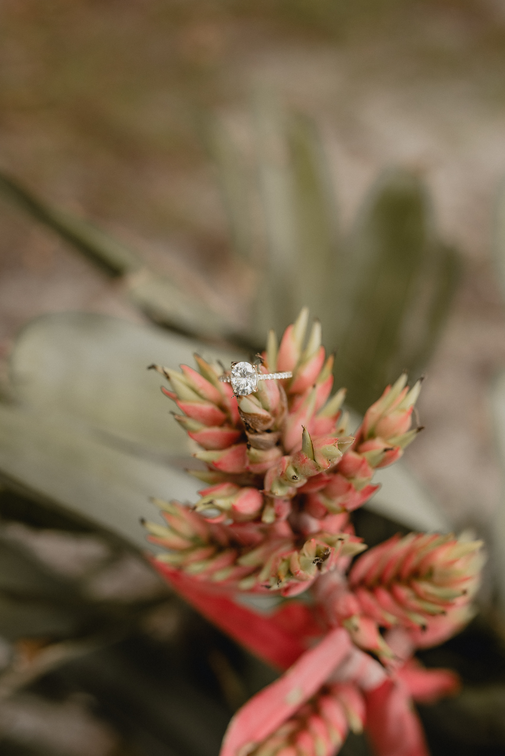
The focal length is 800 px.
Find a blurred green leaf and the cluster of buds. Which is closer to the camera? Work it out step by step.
Blurred green leaf: at (392, 287), depth ≈ 37.2 cm
Cluster of buds: at (279, 470), depth ≈ 20.1 cm
Compare the depths: 20.1 < 37.2
Closer: cluster of buds
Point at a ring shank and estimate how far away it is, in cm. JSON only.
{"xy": [262, 376], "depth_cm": 19.7}
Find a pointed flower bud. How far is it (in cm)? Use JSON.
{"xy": [416, 578], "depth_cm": 22.7}
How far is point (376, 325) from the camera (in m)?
0.373
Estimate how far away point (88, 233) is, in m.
0.353
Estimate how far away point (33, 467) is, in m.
0.268
